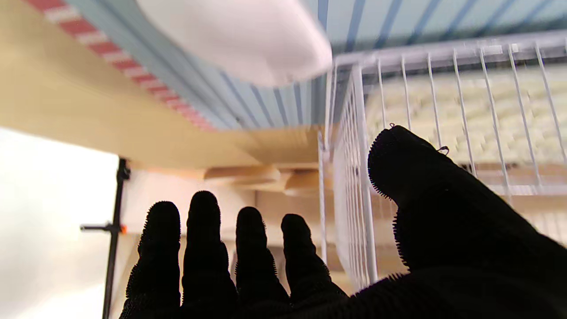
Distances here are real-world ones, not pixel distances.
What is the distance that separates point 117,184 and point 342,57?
724 mm

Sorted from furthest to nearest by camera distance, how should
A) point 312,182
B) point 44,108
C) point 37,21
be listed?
point 312,182
point 44,108
point 37,21

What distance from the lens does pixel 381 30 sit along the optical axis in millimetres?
140

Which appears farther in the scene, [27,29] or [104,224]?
[104,224]

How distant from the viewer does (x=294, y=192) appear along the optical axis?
59.8cm

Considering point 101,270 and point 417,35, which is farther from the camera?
point 101,270

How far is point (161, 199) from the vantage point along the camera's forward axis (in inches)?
26.76

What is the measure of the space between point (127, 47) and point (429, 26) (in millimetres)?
184

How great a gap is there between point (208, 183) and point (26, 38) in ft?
1.822

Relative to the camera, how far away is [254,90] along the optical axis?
21.4 centimetres

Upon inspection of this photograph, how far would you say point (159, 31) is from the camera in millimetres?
140

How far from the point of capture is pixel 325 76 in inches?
7.43

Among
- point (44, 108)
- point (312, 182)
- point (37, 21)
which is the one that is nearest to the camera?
point (37, 21)

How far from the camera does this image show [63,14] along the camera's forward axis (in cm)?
12.8

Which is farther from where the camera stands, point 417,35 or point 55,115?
point 55,115

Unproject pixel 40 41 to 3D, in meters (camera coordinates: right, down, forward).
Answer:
(-0.149, -0.075, 0.149)

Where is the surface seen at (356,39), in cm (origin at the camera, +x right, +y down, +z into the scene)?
(4.9, -7.4, 14.8)

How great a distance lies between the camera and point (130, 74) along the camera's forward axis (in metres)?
0.187

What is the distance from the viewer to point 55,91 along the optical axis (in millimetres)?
214

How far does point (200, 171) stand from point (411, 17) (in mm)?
627

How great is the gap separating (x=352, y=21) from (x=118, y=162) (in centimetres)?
74.3

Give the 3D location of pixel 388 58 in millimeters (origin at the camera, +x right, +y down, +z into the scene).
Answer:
(74, -67, 157)
